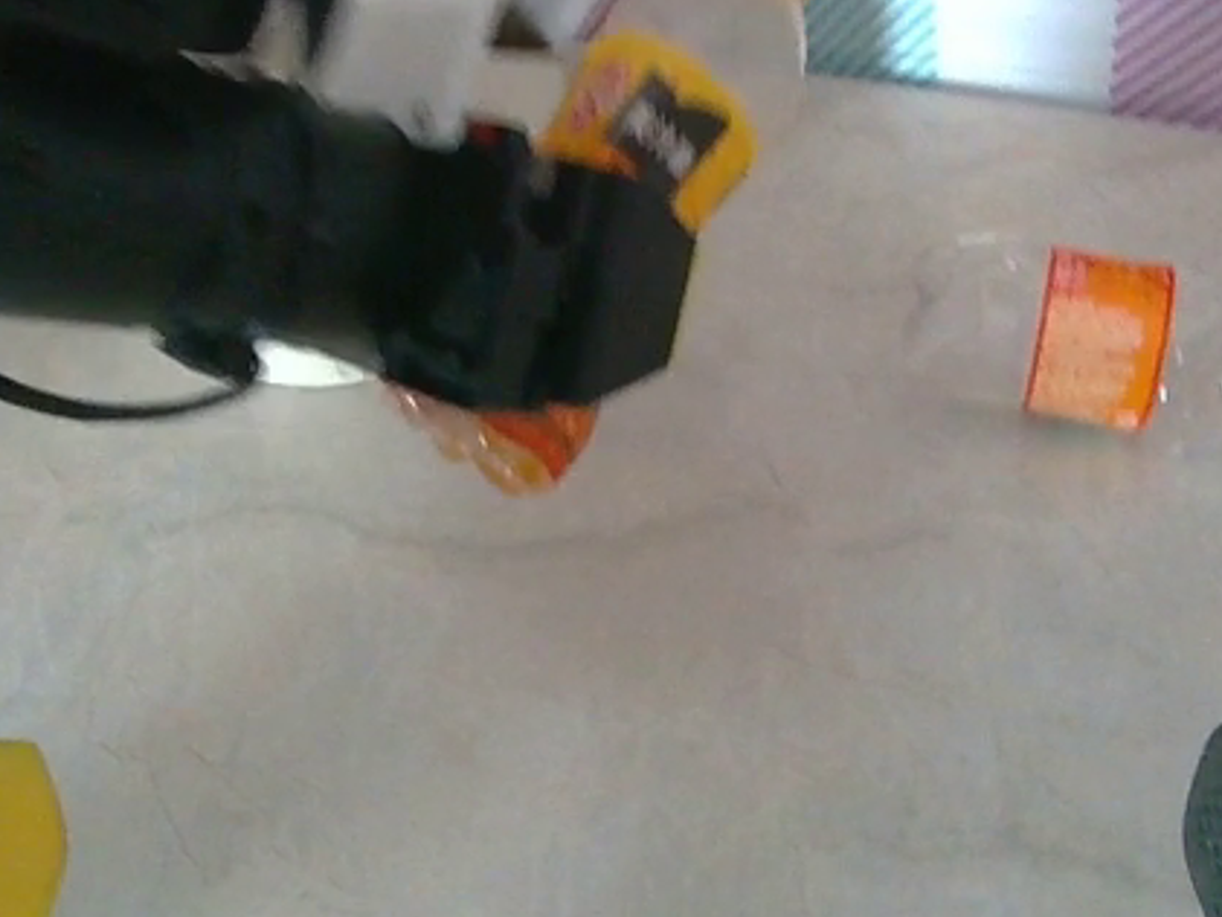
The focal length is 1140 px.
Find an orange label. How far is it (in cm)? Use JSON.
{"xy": [1104, 329], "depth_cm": 38.4}
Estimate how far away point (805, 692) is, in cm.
37.4
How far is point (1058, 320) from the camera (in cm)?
38.9
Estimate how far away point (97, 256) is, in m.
0.199
